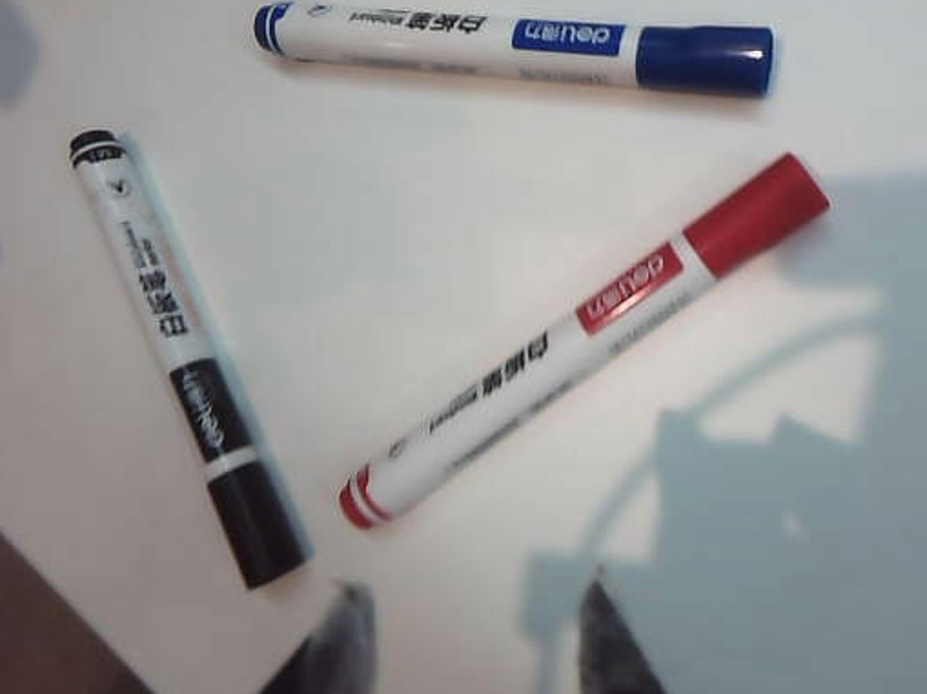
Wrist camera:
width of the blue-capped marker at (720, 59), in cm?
1.5 centimeters
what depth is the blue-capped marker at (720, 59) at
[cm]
19.4 centimeters
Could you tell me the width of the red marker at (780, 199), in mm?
15 millimeters
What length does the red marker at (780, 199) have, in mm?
143 millimeters
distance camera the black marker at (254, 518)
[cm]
22.6 centimeters
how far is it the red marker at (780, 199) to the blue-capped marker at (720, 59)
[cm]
3.6 centimeters
